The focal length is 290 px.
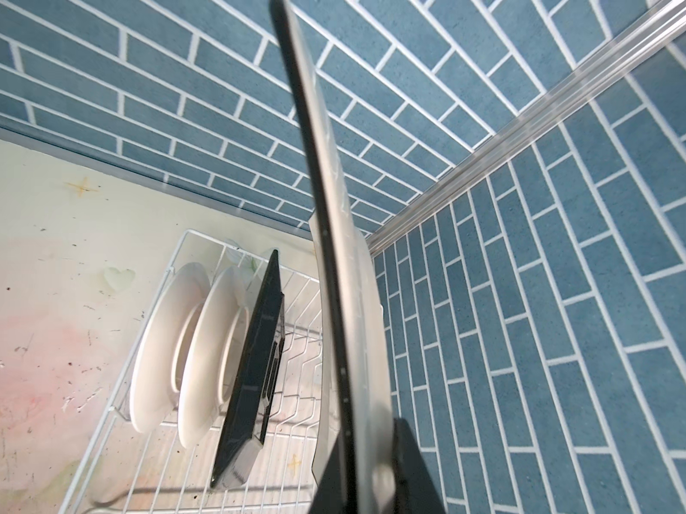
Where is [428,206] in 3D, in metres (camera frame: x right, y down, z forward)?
(0.179, -0.096, 0.585)

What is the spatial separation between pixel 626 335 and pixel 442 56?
379 millimetres

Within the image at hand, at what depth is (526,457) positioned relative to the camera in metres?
0.345

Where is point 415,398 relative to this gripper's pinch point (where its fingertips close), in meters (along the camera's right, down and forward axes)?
(0.128, 0.193, 0.430)

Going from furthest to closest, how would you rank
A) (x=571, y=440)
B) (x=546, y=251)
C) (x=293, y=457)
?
(x=293, y=457) → (x=546, y=251) → (x=571, y=440)

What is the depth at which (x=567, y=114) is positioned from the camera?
16.11 inches

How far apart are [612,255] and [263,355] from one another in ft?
1.362

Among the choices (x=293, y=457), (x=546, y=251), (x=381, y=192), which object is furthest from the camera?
(x=381, y=192)

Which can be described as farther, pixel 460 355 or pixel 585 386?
pixel 460 355

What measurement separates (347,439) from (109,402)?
0.410m

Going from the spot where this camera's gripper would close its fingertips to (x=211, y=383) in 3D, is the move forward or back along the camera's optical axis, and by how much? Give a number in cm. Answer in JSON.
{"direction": "forward", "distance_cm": 21.5}

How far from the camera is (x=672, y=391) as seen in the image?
25.0cm

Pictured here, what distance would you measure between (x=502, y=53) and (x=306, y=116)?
42.2 cm

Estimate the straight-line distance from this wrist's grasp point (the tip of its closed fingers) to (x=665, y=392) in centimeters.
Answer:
36.2

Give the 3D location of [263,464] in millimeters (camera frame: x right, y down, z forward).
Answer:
(-114, 287, 428)

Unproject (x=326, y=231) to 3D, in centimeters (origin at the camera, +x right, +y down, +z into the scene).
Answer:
(-0.4, -0.5, 7.0)

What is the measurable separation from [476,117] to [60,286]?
0.612 m

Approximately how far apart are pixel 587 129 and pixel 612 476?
407 millimetres

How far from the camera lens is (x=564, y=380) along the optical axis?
0.330m

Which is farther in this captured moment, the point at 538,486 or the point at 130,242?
the point at 130,242

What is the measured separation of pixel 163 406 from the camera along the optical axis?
312 mm

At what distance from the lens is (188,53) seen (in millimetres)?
372

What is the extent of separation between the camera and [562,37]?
34.8 centimetres

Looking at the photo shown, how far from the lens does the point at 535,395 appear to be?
35.2 cm

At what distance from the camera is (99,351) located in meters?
0.393

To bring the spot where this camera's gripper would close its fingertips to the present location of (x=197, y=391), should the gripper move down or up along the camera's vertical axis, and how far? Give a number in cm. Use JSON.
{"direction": "down", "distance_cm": 6.8}
